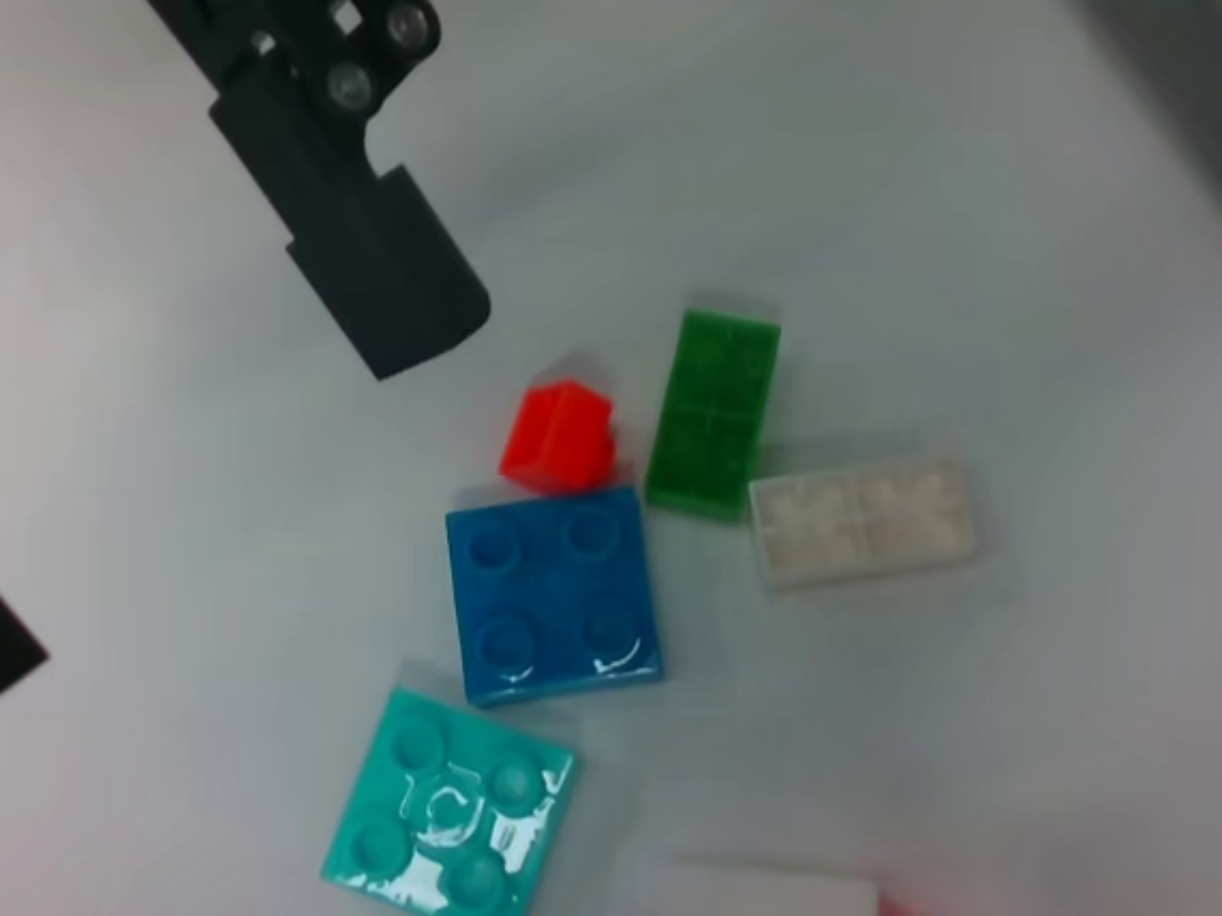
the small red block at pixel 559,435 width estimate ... 2 cm
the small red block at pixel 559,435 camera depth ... 21 cm
